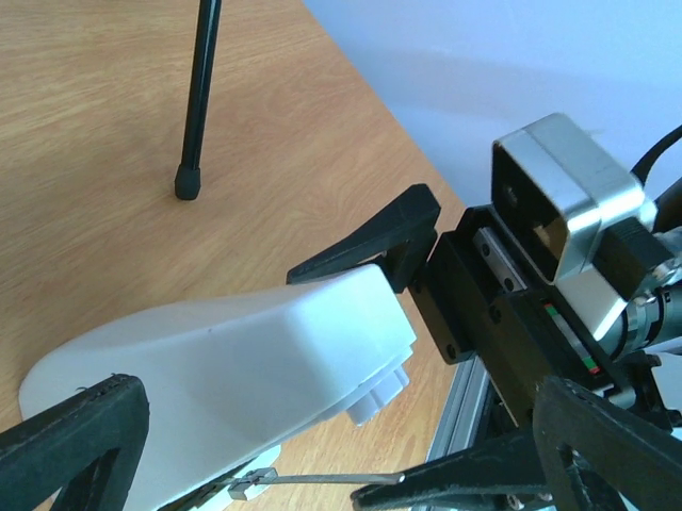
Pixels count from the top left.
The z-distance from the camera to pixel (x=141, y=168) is 12 inches.
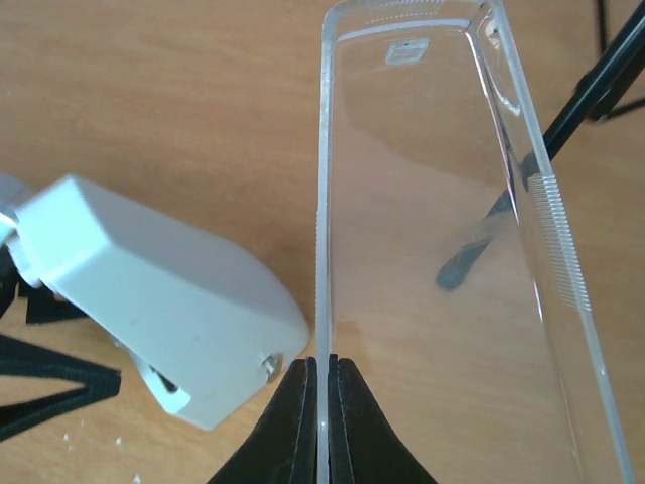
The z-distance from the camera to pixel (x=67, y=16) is 20 inches.
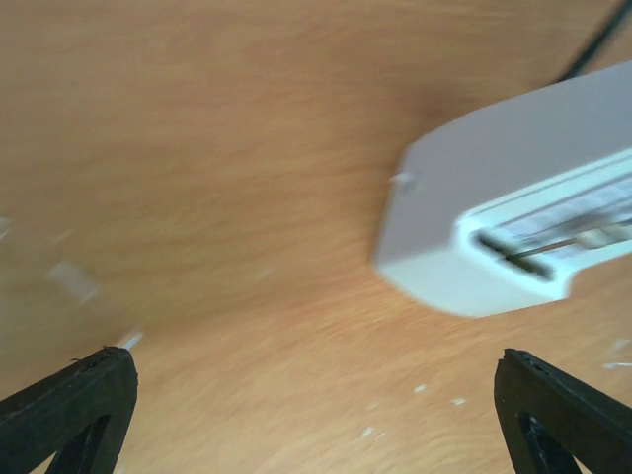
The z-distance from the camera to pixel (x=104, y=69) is 8 inches.
